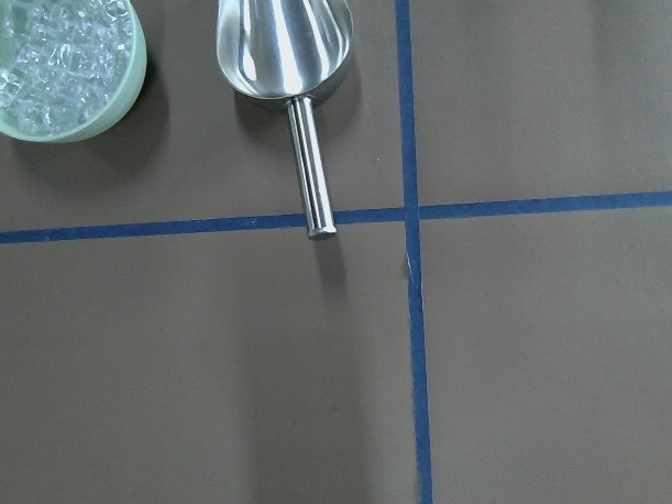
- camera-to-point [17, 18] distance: 14.7 inches
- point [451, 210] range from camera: 14.5 inches
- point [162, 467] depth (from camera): 15.1 inches
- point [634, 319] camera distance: 13.7 inches
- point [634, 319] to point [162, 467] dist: 14.0 inches
